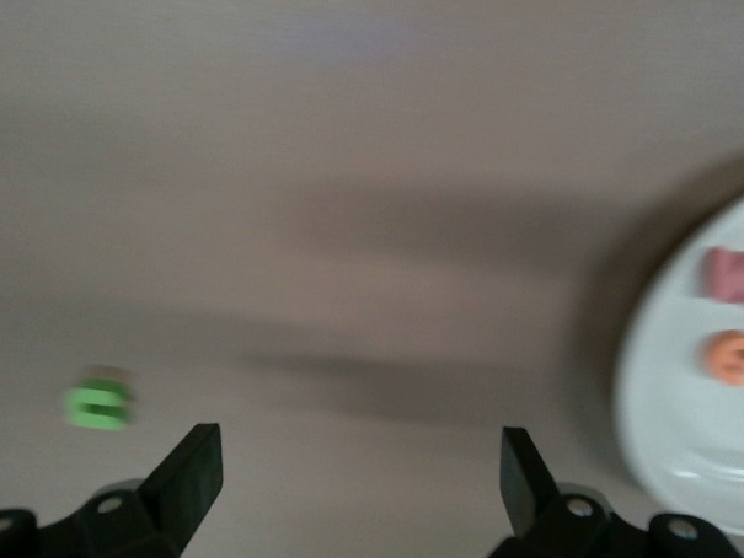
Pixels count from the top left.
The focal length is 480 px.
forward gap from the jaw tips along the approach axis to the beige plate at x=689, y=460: 7.3 centimetres.
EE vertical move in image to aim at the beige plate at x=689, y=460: Down.
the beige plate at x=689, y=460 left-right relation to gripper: Right.
